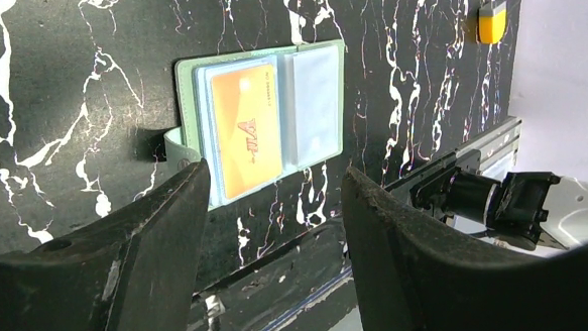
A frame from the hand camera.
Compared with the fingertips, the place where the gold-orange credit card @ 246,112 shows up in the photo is higher.
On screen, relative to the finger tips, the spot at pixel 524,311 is lower.
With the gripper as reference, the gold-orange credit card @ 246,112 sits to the left.
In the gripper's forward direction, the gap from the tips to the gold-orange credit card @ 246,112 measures 9.7 cm.
